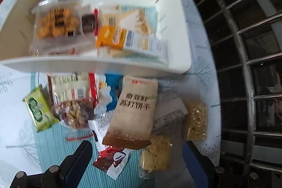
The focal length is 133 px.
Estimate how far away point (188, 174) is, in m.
0.296
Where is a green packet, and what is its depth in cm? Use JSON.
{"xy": [38, 110], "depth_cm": 18.4}
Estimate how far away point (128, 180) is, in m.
0.248
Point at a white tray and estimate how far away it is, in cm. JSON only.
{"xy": [93, 63], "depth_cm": 16.2}
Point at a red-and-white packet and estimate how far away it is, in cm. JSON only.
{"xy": [113, 160], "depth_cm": 22.8}
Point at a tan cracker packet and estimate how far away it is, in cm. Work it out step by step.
Location: (134, 112)
Opposite edges: (114, 110), (153, 115)
Size in pixels = √((153 - 114)² + (115 - 110)²) = 39 px
Actual size ≈ 5.8 cm
Distance from the camera = focal length × actual size / size in pixels = 133 × 5.8 / 39 = 19.8 cm
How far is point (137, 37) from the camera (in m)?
0.209
